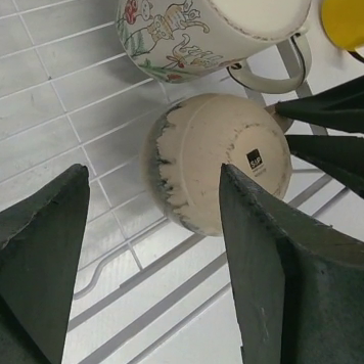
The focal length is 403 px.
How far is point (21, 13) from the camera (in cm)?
32.9
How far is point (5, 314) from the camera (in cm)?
6.8
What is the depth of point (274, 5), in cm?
25.2
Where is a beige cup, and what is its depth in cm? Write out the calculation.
Location: (213, 166)
Opposite edges: (153, 197), (276, 121)
Size in pixels = sqrt((276 - 153)^2 + (197 - 121)^2) = 145 px
Actual size ≈ 9.7 cm
Depth = focal length * actual size / size in pixels = 403 * 9.7 / 145 = 27.0 cm
